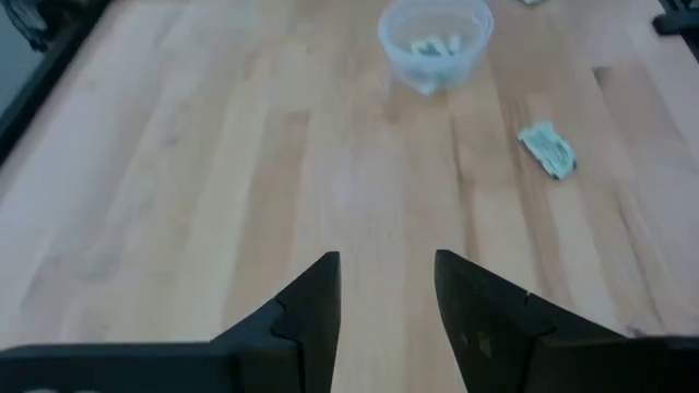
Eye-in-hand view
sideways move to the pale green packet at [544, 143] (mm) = right 156
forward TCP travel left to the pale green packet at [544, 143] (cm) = 20.7
